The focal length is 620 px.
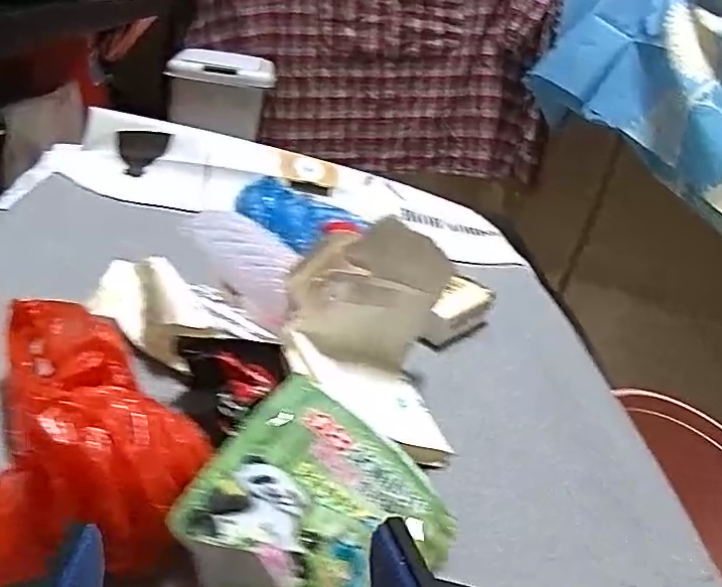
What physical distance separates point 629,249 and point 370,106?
0.642 metres

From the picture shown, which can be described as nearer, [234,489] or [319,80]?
[234,489]

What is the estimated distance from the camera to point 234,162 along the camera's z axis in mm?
574

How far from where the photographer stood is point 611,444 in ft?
1.149

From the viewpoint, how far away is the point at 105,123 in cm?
56.2

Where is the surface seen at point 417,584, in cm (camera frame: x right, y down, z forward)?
(1.1, 4.6, 9.2)

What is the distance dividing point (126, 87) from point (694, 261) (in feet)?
3.544

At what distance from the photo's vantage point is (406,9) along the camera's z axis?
1225mm

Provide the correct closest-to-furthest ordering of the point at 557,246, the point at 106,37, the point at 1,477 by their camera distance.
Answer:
the point at 1,477 < the point at 106,37 < the point at 557,246

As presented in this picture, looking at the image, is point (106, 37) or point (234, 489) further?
point (106, 37)

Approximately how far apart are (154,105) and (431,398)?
1099 millimetres

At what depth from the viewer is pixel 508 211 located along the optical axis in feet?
4.823

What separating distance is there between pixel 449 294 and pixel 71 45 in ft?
2.302

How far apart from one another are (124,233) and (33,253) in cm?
8.2

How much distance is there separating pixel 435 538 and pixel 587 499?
11.7cm

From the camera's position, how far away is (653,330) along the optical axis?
2.786ft

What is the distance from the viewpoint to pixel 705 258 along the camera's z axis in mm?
753

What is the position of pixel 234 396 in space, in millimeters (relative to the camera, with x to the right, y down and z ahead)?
(-57, 46, 274)

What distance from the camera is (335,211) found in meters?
0.488

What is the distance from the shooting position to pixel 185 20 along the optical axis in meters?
1.191

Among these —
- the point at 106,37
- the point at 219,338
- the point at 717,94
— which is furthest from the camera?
the point at 106,37

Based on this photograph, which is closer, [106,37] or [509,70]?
[106,37]

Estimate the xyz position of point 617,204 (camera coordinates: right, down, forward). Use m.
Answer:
(0.446, -0.160, 1.002)
